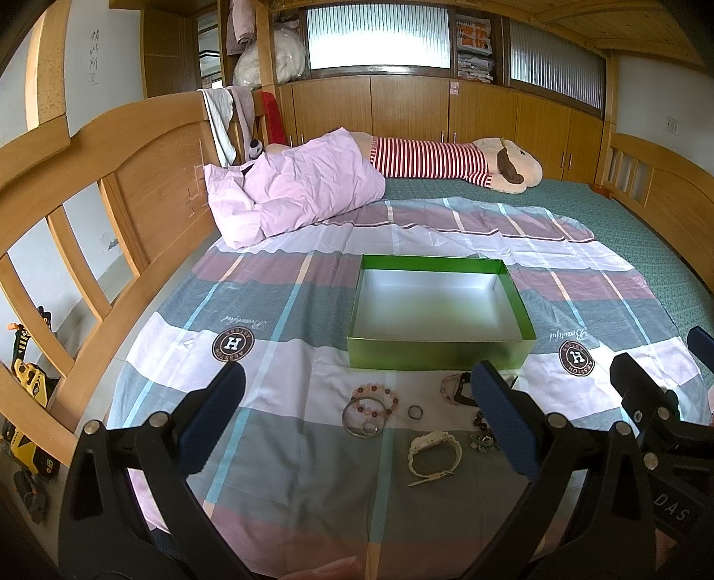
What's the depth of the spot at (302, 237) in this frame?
71.7 centimetres.
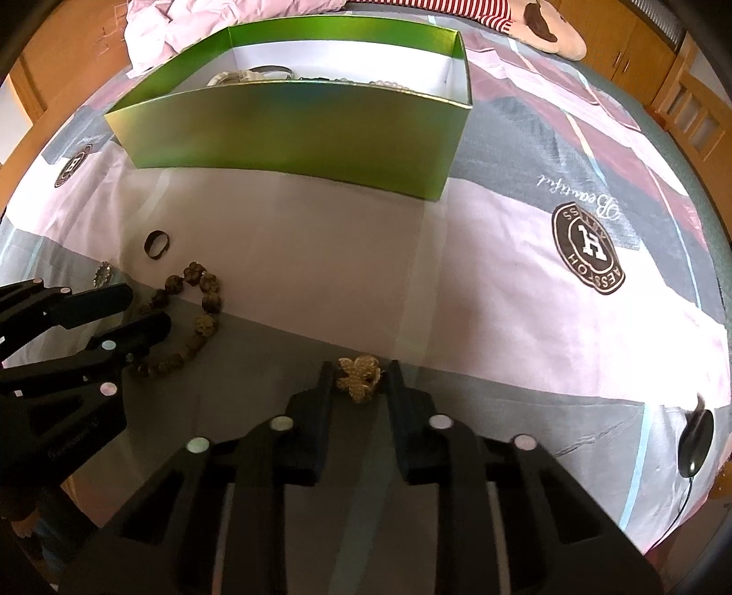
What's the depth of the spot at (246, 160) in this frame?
16.6 centimetres.
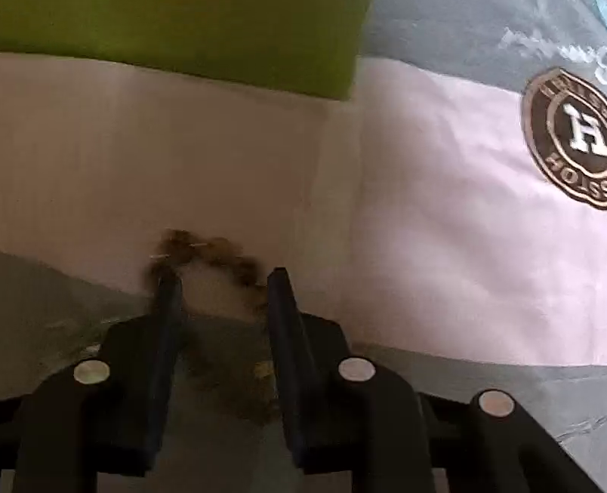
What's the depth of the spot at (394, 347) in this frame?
16.8 centimetres.
